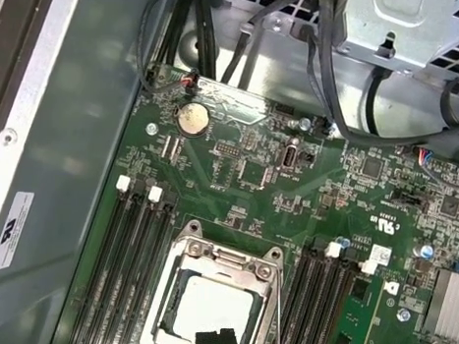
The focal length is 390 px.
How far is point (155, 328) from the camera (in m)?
0.24
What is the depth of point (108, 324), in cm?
24.5
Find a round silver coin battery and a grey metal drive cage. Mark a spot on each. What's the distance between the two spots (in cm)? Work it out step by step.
Round silver coin battery: at (194, 118), depth ≈ 25.1 cm
Grey metal drive cage: at (432, 5), depth ≈ 17.9 cm
Difference across the image ≈ 11.8 cm
Depth difference = 25.1 - 17.9 = 7.2 cm
Distance = sqrt(difference across the image^2 + depth difference^2) = sqrt(11.8^2 + 7.2^2) = 13.8 cm
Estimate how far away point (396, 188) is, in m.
0.26
